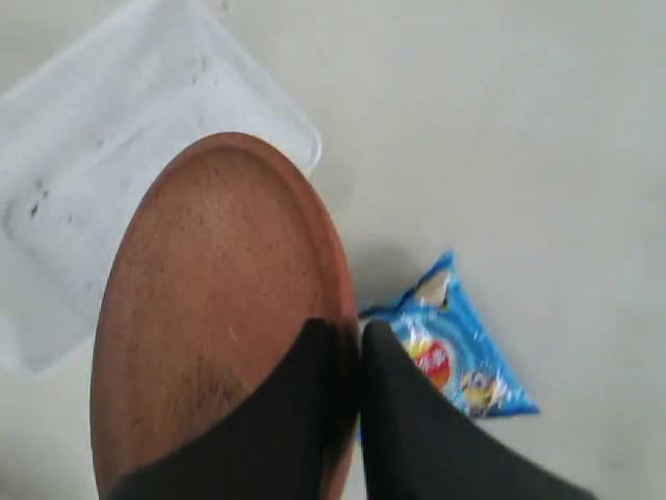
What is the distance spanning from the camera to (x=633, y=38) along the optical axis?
1.276 feet

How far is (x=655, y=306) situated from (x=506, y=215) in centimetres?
12.1

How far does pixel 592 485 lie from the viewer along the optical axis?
1.162 feet

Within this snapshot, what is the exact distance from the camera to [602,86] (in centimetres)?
38.5

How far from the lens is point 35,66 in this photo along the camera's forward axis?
39.1 centimetres

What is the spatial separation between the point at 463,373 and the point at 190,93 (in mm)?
284

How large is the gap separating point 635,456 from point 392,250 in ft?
0.713

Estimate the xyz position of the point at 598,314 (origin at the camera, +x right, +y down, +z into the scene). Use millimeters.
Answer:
(188, 59, 365)

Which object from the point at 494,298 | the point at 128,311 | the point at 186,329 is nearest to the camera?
the point at 186,329

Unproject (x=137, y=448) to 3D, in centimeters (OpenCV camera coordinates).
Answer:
(-6.3, 7.0, 16.8)

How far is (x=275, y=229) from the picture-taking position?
0.470 feet

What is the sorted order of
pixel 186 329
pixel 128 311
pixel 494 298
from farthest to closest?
pixel 494 298 > pixel 128 311 > pixel 186 329

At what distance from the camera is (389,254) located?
1.222 feet

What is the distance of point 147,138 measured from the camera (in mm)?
384

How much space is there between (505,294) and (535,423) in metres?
0.090

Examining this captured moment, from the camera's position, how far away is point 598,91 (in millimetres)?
384

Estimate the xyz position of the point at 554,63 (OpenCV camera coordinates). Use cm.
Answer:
(16.6, -12.5, 38.7)

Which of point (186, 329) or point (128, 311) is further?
point (128, 311)

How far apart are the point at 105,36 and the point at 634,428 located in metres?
0.475

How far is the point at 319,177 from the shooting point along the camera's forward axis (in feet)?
1.246

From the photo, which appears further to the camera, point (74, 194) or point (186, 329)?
point (74, 194)

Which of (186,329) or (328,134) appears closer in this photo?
(186,329)

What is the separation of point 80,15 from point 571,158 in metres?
0.383
